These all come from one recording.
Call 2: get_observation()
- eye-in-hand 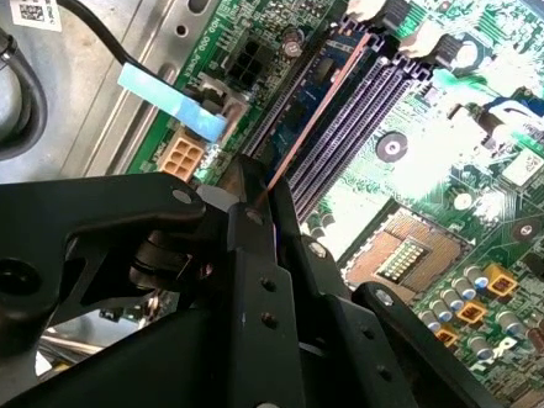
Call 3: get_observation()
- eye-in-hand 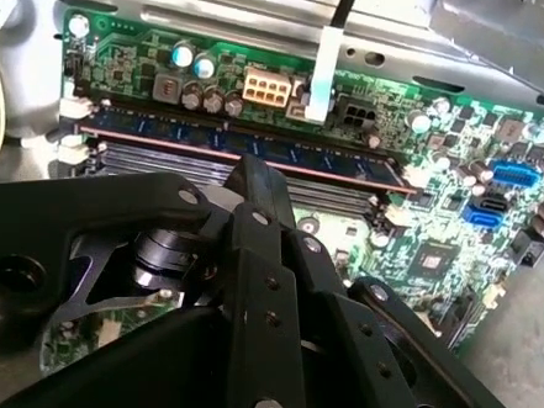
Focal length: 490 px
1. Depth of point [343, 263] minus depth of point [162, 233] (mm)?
159 mm
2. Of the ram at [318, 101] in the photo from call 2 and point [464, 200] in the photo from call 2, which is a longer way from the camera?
point [464, 200] in the photo from call 2
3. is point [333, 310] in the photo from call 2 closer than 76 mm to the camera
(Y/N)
N
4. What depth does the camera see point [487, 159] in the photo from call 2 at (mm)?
193 mm
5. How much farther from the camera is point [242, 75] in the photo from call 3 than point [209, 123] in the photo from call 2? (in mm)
58 mm
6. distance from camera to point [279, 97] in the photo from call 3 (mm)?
206 mm
